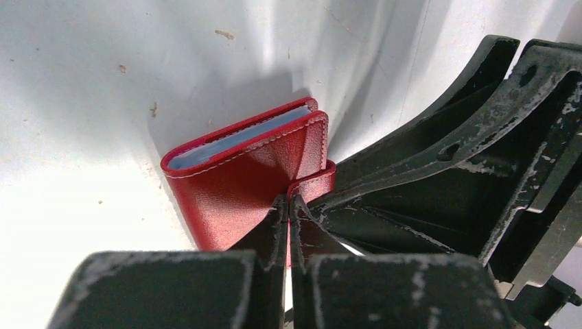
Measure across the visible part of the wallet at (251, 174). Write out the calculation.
Actual span ≈ 7.4 cm
Opposite edges: (180, 207), (327, 141)
Span in pixels = √((327 - 180)² + (207 - 141)²) = 161 px
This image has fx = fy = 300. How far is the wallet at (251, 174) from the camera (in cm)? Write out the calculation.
Distance = focal length · actual span / span in pixels = 300 · 7.4 / 161 = 13.8 cm
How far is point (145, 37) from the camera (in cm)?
9.3
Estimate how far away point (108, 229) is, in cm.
12.1
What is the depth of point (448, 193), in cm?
12.0
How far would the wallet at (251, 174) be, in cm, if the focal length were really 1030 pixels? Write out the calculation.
Distance = focal length · actual span / span in pixels = 1030 · 7.4 / 161 = 47.3 cm
